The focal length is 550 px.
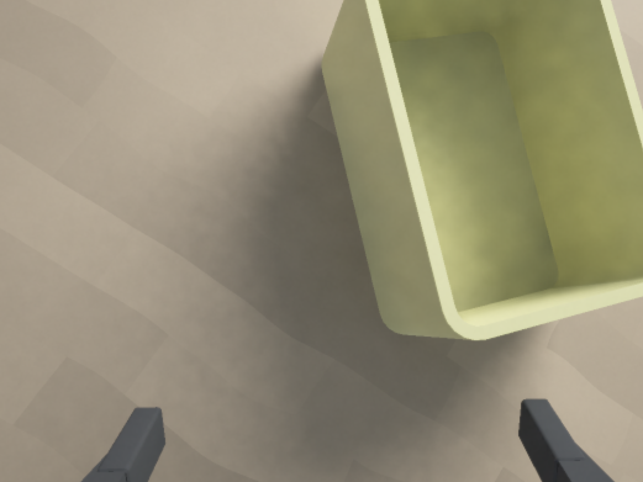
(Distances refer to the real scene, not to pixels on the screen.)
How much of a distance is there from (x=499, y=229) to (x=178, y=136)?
0.13 m

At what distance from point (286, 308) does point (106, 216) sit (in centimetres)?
7.1

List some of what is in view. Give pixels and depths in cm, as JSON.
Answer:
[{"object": "bin", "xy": [495, 139], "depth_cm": 22.3}]

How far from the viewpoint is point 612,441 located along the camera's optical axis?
0.22 m

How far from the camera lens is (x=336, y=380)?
20.2cm

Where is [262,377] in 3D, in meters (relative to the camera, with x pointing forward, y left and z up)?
(0.198, 0.021, -0.049)

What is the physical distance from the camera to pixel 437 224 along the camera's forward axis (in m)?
0.21

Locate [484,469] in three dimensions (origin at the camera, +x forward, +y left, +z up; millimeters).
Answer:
(206, -62, -86)

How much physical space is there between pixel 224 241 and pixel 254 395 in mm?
56

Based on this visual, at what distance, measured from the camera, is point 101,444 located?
0.612 feet

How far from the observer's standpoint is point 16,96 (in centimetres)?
19.8

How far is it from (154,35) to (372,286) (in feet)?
0.41

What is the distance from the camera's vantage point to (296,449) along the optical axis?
7.73 inches

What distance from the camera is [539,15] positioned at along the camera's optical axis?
7.85 inches

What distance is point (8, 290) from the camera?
0.19 m
